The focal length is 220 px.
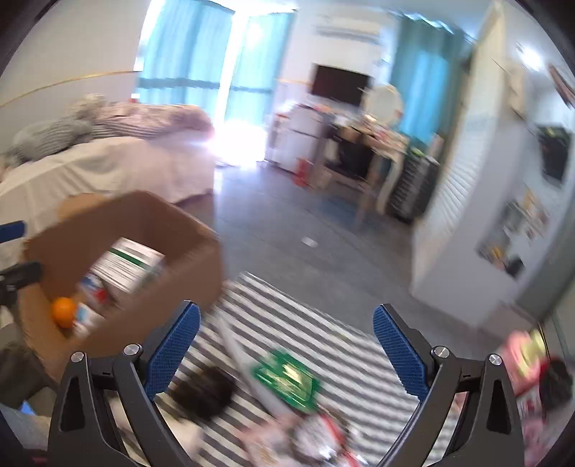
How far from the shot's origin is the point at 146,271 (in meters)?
0.23

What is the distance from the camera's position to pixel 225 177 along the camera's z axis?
2.15m

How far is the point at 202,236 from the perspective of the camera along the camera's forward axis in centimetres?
28.8

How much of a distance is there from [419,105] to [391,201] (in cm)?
119.0

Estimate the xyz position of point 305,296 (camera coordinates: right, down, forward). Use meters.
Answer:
(0.090, 0.272, 1.076)

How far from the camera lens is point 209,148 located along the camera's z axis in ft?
4.69

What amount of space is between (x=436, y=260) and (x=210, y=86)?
3.61 metres

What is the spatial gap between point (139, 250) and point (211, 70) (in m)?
3.58

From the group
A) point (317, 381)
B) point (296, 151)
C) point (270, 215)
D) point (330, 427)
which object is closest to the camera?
point (330, 427)

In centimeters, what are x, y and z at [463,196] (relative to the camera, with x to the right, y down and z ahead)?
(94.8, -24.1, 89.5)

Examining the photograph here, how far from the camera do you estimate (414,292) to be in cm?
118.7

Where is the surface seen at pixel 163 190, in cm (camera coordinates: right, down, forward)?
(-79.3, -32.7, 124.0)

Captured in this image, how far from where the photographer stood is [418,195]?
1.92 metres

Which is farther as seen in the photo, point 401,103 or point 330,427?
point 401,103

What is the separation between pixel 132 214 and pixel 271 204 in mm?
1496

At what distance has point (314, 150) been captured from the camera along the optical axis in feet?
7.60

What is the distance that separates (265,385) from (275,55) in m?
3.54

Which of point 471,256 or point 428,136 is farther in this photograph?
point 428,136

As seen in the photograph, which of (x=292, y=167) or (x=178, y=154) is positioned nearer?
(x=178, y=154)

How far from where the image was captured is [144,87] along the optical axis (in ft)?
5.94

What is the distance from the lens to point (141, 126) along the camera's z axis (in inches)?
36.43

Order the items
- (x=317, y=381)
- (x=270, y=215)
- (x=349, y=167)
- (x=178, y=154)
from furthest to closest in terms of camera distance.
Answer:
(x=270, y=215)
(x=349, y=167)
(x=178, y=154)
(x=317, y=381)

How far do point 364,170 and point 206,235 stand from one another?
1405mm
